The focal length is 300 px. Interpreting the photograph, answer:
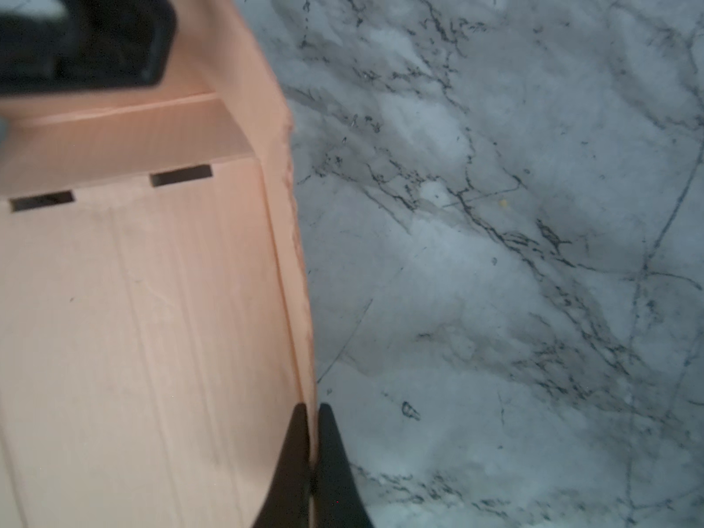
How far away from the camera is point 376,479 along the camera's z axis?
122 millimetres

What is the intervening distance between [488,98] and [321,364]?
0.13 metres

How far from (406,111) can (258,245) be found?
0.09 metres

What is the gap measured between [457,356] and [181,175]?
0.12 m

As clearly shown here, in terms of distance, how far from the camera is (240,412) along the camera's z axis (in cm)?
9.9

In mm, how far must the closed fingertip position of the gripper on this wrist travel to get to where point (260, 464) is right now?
27

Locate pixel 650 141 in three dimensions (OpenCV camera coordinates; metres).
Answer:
(0.133, -0.052, 0.150)

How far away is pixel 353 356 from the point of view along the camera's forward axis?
0.12m

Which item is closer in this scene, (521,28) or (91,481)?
(91,481)

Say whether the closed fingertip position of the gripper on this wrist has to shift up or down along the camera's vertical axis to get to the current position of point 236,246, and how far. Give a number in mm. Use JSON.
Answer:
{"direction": "up", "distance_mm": 53}

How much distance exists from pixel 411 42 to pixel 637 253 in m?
0.13

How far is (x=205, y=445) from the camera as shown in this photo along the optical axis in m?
0.10

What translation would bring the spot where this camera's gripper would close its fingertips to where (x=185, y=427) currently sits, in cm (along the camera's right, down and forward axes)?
(-4.3, 0.4, 0.0)

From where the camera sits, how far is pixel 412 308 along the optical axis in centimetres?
12.7

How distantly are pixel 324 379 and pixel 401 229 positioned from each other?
66 millimetres

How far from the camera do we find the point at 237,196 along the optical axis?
95mm

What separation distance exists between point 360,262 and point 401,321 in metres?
0.03

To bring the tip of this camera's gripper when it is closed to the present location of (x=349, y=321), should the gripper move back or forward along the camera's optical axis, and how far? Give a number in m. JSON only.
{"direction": "forward", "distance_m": 0.027}

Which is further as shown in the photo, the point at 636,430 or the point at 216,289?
the point at 636,430

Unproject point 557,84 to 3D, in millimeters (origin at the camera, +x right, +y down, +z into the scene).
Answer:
(91, -76, 143)

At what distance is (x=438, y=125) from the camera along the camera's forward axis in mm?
132

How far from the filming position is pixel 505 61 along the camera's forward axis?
139 millimetres

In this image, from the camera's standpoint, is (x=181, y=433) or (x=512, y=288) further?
(x=512, y=288)

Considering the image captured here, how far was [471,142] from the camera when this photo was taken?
5.30 inches

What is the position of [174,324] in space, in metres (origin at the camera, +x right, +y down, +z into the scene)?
(-0.060, 0.019, 0.093)
